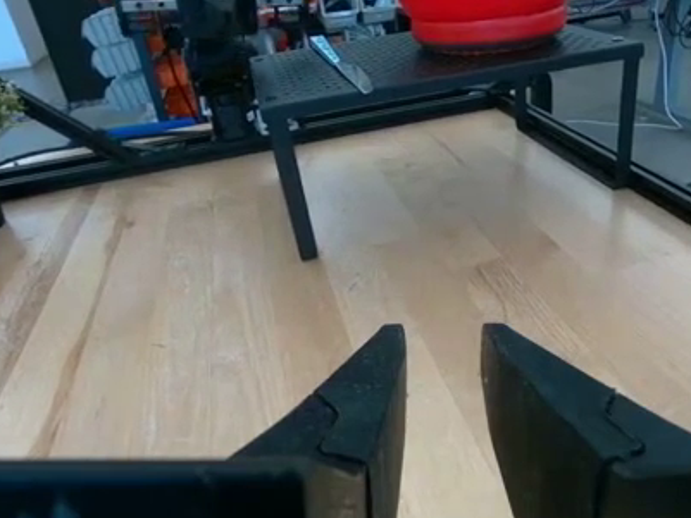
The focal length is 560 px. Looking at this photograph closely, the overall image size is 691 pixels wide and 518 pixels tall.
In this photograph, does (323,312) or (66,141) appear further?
(66,141)

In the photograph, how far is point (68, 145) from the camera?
79.4cm

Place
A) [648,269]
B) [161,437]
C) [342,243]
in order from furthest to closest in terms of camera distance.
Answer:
[342,243], [648,269], [161,437]

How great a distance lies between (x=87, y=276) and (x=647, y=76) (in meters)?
3.38

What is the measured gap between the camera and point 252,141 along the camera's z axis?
743mm

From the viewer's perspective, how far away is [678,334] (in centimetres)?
33.7

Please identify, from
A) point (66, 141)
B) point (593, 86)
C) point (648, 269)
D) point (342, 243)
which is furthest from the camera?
point (593, 86)

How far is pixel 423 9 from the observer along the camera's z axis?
1.515 feet

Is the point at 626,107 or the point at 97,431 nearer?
the point at 97,431

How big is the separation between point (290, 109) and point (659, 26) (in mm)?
2804

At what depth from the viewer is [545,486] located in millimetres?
72

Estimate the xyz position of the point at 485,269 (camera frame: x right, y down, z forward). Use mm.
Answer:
(110, 8, 432)

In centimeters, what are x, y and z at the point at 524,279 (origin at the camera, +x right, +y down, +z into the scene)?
(13.6, 1.6, 41.3)

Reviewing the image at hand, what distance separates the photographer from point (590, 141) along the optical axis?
568 millimetres

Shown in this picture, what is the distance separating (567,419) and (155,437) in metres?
0.31

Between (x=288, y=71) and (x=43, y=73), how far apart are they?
4807mm

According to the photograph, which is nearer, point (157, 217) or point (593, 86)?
point (157, 217)

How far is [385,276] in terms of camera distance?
17.58 inches

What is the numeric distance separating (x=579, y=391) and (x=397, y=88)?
1.253ft

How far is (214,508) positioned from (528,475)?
0.06m

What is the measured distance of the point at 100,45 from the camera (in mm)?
2599

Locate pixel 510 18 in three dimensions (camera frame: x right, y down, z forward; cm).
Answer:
(13.5, -19.7, 44.1)

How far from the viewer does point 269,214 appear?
57.7 cm
